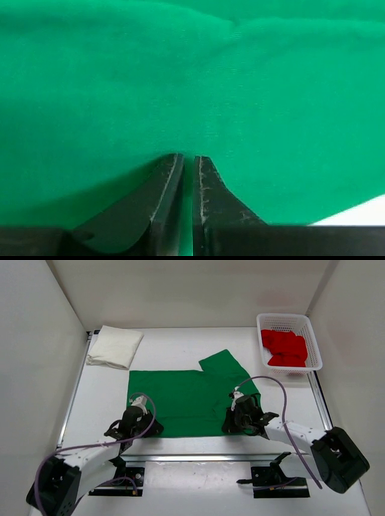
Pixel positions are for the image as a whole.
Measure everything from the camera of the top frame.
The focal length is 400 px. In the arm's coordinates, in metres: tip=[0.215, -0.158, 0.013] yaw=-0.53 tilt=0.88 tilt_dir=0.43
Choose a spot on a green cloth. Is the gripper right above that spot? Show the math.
Green cloth: pixel (209, 26)
Where the gripper would land: (168, 155)
Gap right in the picture ≈ 0.016 m
Gap up in the picture ≈ 0.051 m
Picture right, in the arm's axes = (cos(yaw), sin(yaw)) = (cos(-0.53), sin(-0.53)) = (0.863, -0.506)
Picture up, in the arm's axes = (-sin(yaw), cos(yaw)) = (0.506, 0.863)
Move = gap right * picture right + gap up * picture up = 0.016 * (0.863, -0.506) + 0.051 * (0.506, 0.863) = (0.040, 0.036) m
Goal = tip + move = (0.215, -0.158) + (0.040, 0.036) = (0.255, -0.122) m
Length of the move = sqrt(0.040^2 + 0.036^2) = 0.054 m
Lined up (within 0.02 m)? 0.054 >= 0.02, so no
